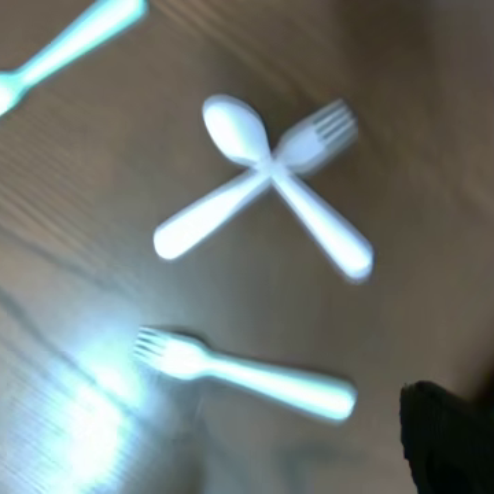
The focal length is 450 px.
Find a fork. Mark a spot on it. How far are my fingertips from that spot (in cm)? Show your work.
Where the fingertips would meet: pixel (181, 406), depth: about 9.5 cm
Fork: pixel (314, 393), depth: about 31.6 cm
Forward = object depth - fingertip depth = 31.6 - 9.5 = 22.1 cm
Right of the fingertips: about 9.3 cm
Down from the fingertips: about 6.9 cm
Distance = sqrt(forward^2 + right^2 + down^2) = sqrt(22.1^2 + 9.3^2 + 6.9^2) = 25.0 cm
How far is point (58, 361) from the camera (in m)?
0.326
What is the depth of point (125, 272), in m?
0.322
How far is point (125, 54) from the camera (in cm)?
31.8
